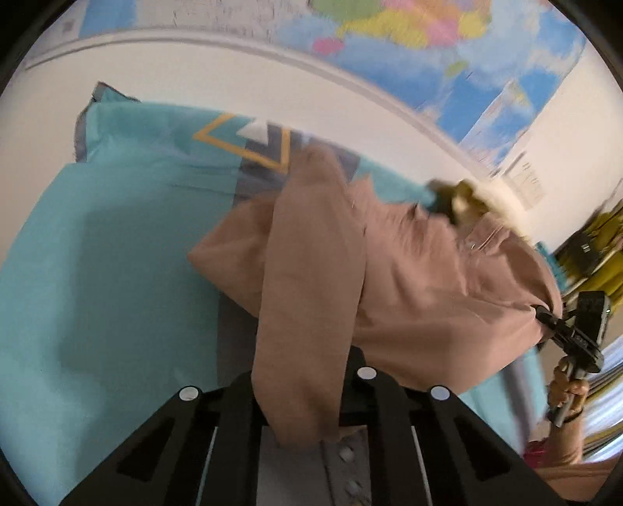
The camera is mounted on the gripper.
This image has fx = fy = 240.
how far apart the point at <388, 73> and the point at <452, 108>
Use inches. Around 5 inches, point to point.
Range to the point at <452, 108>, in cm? Roughly 27 centimetres from the viewpoint.
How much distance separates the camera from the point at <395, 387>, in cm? Around 7 centimetres.
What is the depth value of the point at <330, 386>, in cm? Maybe 7 centimetres.
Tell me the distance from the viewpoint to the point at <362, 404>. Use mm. About 70 millimetres.
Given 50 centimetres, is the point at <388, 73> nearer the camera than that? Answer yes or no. Yes
